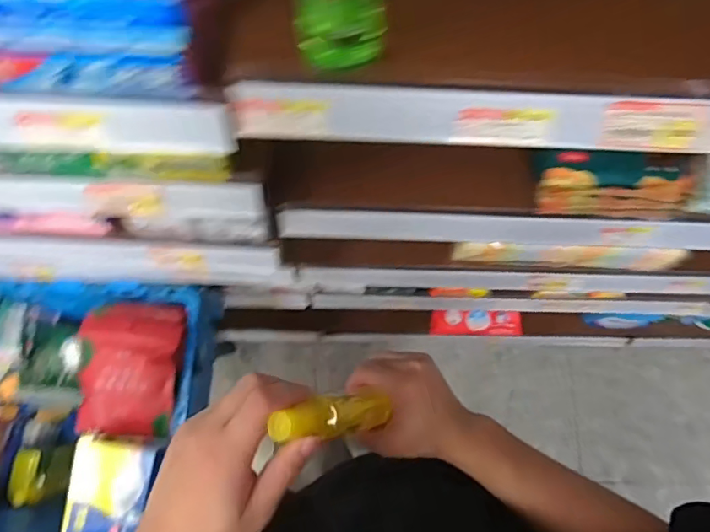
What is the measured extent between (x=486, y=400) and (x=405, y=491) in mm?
1185

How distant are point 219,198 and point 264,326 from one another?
1.012 metres

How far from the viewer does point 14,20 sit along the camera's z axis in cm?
31.7

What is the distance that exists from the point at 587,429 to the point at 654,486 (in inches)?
9.78

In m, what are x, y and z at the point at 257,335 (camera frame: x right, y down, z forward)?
(-0.296, 0.210, 1.521)

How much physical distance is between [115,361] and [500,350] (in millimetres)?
1164

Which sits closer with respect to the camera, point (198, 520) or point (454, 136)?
point (198, 520)

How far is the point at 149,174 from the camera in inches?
19.11

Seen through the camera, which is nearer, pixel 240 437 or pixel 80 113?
pixel 240 437

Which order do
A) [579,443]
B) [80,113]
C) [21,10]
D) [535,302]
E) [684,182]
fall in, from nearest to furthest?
[21,10] → [80,113] → [684,182] → [535,302] → [579,443]

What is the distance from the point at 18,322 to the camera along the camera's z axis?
98.5cm

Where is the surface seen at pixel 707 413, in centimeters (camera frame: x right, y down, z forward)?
(114.1, 47.6, 162.9)

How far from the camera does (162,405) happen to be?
0.838 metres

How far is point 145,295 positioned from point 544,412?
4.017 feet

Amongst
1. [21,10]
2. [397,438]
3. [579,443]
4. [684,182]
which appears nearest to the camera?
[21,10]

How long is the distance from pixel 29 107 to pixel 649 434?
5.995 ft

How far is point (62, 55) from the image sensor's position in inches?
12.47

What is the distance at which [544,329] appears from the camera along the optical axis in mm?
1594

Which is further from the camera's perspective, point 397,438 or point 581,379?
point 581,379

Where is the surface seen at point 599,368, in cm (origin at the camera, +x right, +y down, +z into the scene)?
(79.5, 33.3, 163.4)

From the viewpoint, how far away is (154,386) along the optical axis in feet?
2.685

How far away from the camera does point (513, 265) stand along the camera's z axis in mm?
839

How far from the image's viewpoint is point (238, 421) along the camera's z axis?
0.328m
